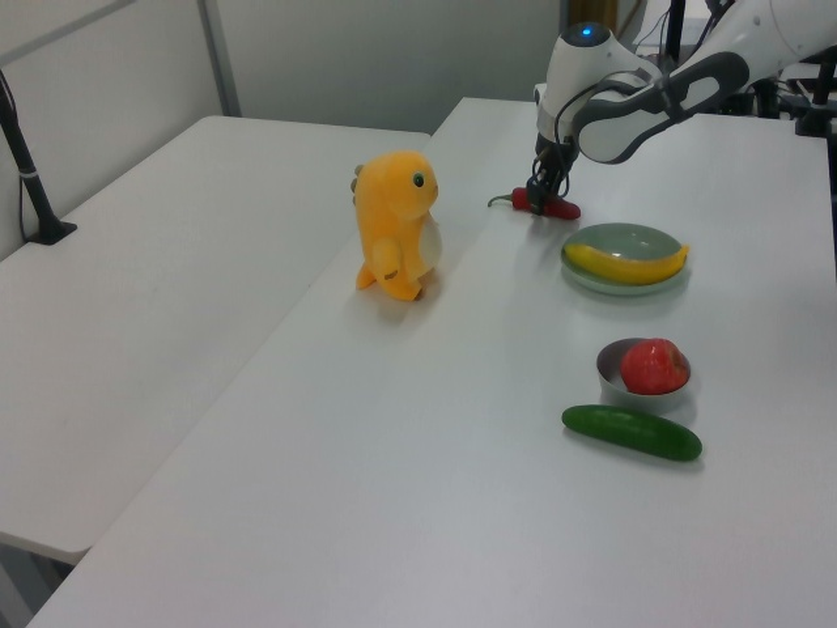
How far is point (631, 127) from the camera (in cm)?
111.4
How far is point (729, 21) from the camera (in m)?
1.021
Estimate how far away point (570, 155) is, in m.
1.326
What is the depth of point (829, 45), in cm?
97.9
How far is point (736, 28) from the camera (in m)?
1.008
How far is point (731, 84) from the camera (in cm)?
102.7
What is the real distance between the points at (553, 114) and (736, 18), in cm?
31.9
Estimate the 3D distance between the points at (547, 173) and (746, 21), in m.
0.423
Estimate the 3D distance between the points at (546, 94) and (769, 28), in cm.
36.2
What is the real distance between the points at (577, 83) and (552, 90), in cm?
4.9
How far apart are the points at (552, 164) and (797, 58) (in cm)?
42.5
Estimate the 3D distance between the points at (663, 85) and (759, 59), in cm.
11.9
